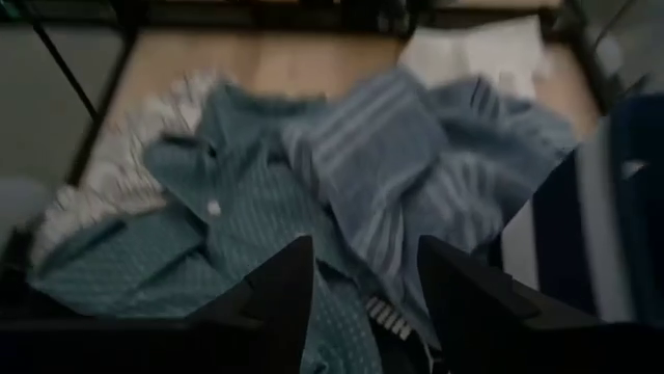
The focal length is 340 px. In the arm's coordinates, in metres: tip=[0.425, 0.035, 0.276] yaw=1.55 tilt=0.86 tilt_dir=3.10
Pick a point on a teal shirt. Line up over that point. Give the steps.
Teal shirt: at (209, 239)
Spot straight below the gripper: (339, 324)
Gap right in the image ≈ -0.120 m
Gap up in the image ≈ 0.071 m
Image right, in the arm's axes = (cos(yaw), sin(yaw)) = (cos(1.55), sin(1.55)) = (0.021, 1.000)
Image up, in the arm's axes = (-sin(yaw), cos(yaw)) = (-1.000, 0.021)
Move = gap right × image right + gap up × image up = -0.120 × (0.021, 1.000) + 0.071 × (-1.000, 0.021) = (-0.074, -0.119) m
New position = tip + move = (0.425, 0.035) + (-0.074, -0.119) = (0.351, -0.084) m
Length of the move = √((-0.074)² + (-0.119)²) = 0.140 m
Lined up before the move (within 0.02 m)? 0.140 ≥ 0.02, so no
